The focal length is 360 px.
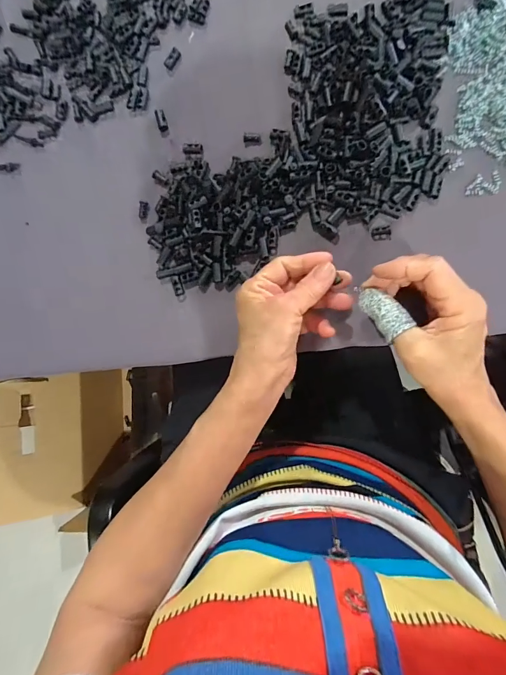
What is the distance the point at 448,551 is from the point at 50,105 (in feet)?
1.811

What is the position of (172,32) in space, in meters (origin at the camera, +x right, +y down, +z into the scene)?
(-0.080, -0.302, 0.360)

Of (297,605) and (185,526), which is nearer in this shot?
(297,605)

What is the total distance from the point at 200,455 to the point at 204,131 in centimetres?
30.2

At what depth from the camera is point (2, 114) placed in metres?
0.381

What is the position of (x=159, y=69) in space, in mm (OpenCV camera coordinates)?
(-93, -266, 361)

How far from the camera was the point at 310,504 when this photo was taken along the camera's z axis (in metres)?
0.310

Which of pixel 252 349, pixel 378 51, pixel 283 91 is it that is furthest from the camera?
pixel 283 91

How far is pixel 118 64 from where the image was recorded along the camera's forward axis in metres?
0.363

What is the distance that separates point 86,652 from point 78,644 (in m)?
0.011

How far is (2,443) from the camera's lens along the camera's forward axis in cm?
66.2

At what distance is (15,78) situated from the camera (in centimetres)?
38.2

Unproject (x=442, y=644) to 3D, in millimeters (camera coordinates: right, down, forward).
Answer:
(98, 159, 189)

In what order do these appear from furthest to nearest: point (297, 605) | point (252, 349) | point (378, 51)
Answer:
point (378, 51) → point (252, 349) → point (297, 605)

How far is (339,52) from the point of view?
0.324 metres

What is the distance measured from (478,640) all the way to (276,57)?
1.512 ft

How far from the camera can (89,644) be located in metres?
0.228

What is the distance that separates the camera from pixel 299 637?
0.181 m

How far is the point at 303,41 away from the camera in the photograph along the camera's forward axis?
0.340 m

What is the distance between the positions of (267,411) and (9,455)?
625 millimetres

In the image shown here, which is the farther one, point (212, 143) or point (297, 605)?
point (212, 143)

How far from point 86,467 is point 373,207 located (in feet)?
2.366
